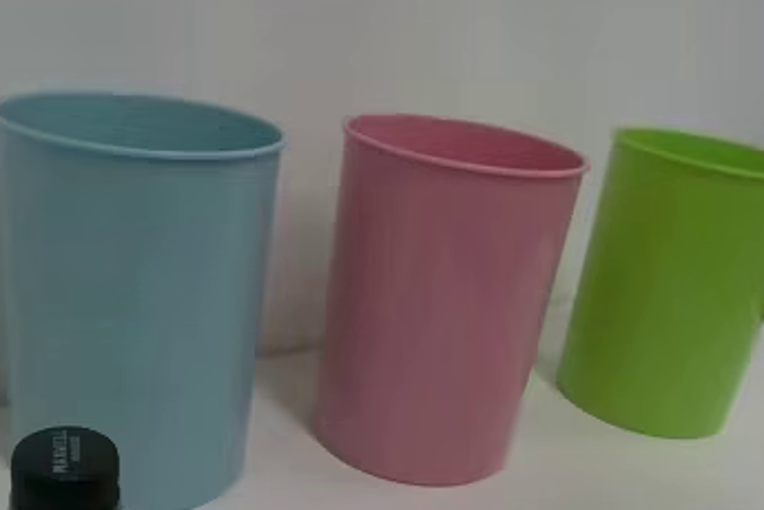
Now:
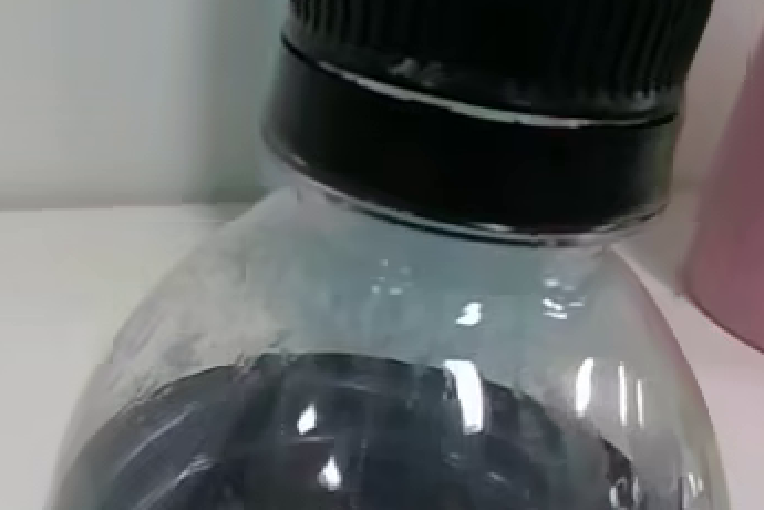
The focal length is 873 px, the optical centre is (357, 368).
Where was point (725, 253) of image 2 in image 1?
[329, 407]
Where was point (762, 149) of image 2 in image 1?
[337, 344]
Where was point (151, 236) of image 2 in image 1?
out of view
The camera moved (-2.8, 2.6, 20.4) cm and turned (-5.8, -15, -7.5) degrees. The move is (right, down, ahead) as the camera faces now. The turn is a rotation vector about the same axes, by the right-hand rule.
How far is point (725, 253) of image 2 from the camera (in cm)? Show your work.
Match in image 1: (329, 407)
Lens distortion: small
With the camera's turn undone = (329, 407) rotated by (5.8, 15, 7.5) degrees = (562, 329)
Parallax in x = 562 - 725 = -163 px
Pixels from centre = 562 - 357 = 205 px
Depth = (focal length * move right - pixels from centre * move ahead) / parallax = (873 * (-2.8) - 205 * 20.4) / (-163) = (-2444.4 - 4182) / (-163) = -6626.4 / (-163) = 40.7 cm
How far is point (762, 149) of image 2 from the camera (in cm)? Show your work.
Match in image 1: (337, 344)
Lens distortion: small
With the camera's turn undone = (337, 344) rotated by (5.8, 15, 7.5) degrees = (579, 266)
Parallax in x = 579 - 762 = -183 px
Pixels from centre = 579 - 357 = 222 px
Depth = (focal length * move right - pixels from centre * move ahead) / parallax = (873 * (-2.8) - 222 * 20.4) / (-183) = (-2444.4 - 4528.8) / (-183) = -6973.2 / (-183) = 38.1 cm
